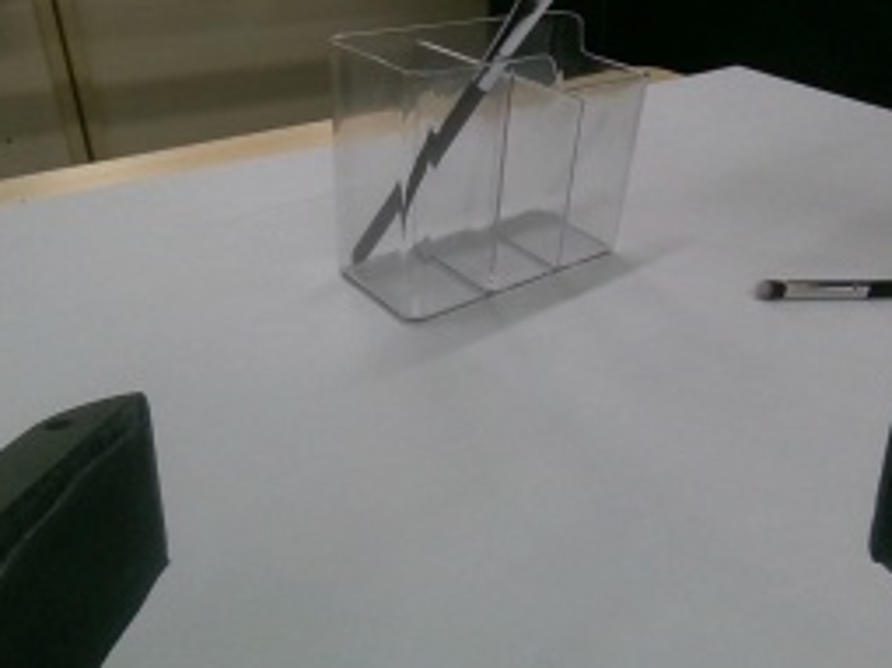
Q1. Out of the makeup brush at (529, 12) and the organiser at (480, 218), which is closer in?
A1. the makeup brush

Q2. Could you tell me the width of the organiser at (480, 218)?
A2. about 13.0 cm

